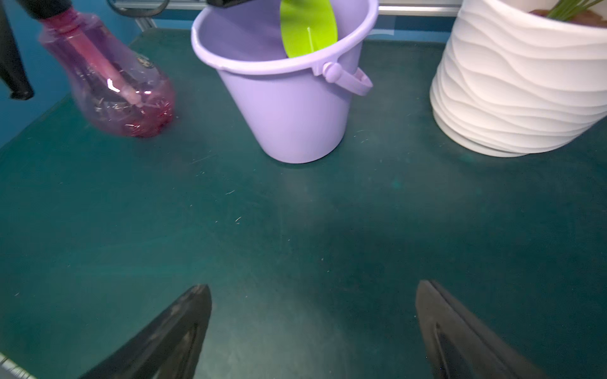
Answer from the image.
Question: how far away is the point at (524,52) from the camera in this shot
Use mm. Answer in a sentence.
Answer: The photo places the point at (524,52) at a depth of 203 millimetres.

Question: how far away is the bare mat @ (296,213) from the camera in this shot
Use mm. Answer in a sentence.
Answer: The photo places the bare mat @ (296,213) at a depth of 308 millimetres.

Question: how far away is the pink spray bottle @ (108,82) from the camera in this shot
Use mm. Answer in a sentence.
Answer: The photo places the pink spray bottle @ (108,82) at a depth of 329 millimetres.

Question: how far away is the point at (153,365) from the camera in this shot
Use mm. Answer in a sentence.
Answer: The photo places the point at (153,365) at a depth of 66 millimetres.

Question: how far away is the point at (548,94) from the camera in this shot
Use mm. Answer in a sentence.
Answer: The photo places the point at (548,94) at a depth of 214 millimetres.

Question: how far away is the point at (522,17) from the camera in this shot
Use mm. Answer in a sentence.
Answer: The photo places the point at (522,17) at a depth of 193 millimetres.

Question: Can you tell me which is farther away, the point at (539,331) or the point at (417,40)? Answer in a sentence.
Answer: Ranking the point at (539,331) and the point at (417,40) by depth, the farther comes out as the point at (417,40).

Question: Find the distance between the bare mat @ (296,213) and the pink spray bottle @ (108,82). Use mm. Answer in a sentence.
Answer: The bare mat @ (296,213) and the pink spray bottle @ (108,82) are 347 millimetres apart.

